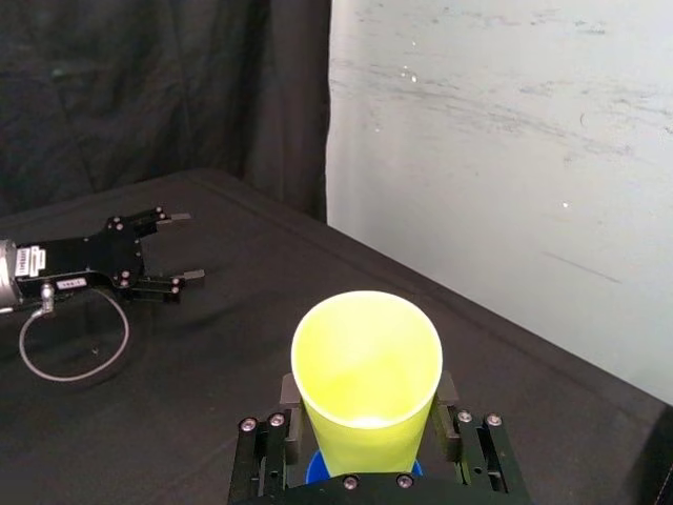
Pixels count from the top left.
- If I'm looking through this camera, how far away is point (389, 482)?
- I'd say 11.7 cm.
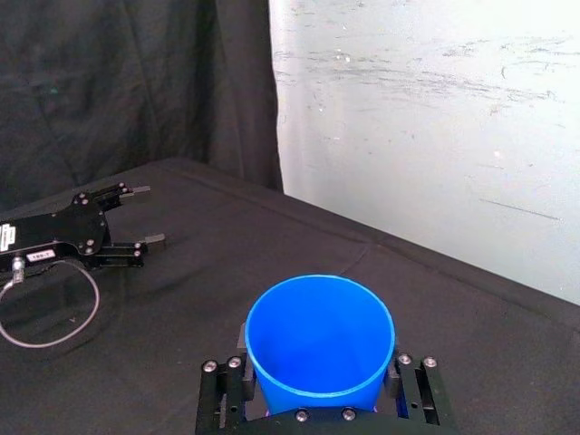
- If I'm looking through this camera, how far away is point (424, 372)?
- I'd say 14.9 cm.
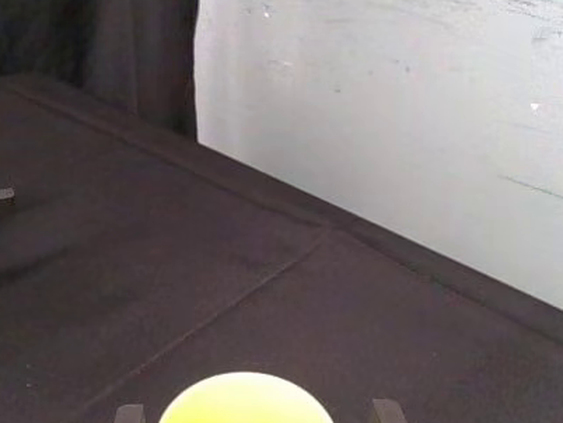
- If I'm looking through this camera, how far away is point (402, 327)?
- I'd say 38.5 cm.
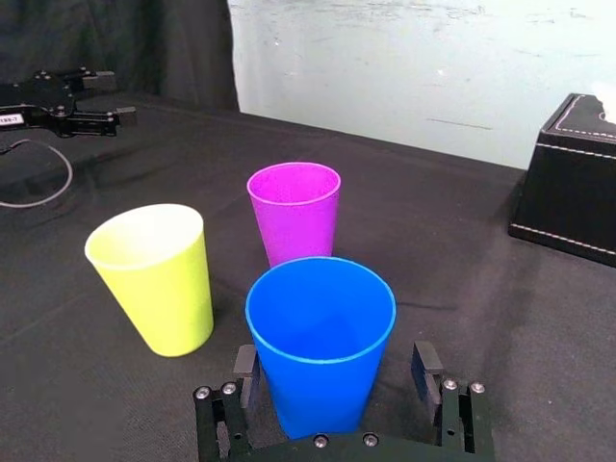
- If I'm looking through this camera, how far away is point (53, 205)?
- I'd say 41.6 cm.
